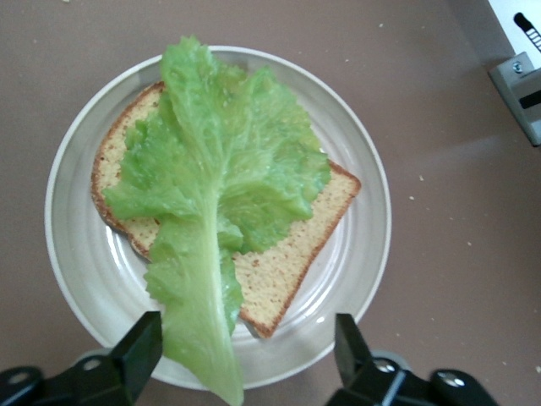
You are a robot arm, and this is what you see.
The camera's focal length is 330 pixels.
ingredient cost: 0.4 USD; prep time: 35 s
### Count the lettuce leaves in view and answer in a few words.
One lettuce leaf

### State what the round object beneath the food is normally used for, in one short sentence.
It is used for holding and serving food.

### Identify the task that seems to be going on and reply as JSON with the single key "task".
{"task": "making a sandwich"}

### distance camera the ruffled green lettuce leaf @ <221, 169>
6.5 inches

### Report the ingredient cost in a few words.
0.4 USD

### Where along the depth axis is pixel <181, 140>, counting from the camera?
6.7 inches

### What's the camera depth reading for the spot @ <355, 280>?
8.4 inches

